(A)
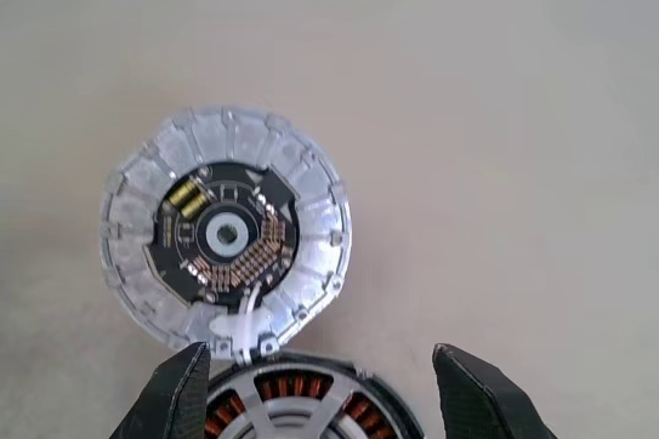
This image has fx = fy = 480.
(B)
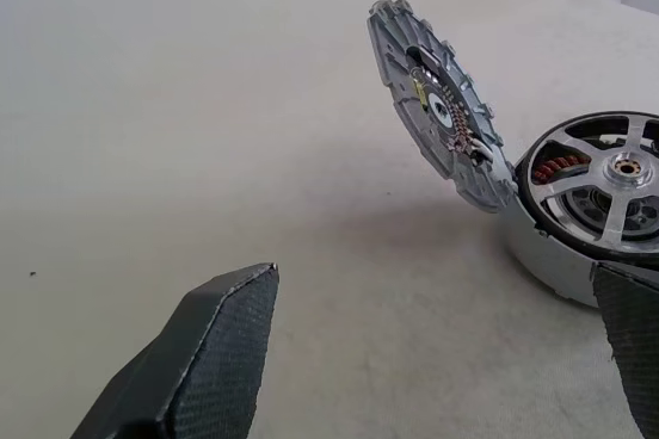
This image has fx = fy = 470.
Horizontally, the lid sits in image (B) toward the right.
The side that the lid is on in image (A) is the left.
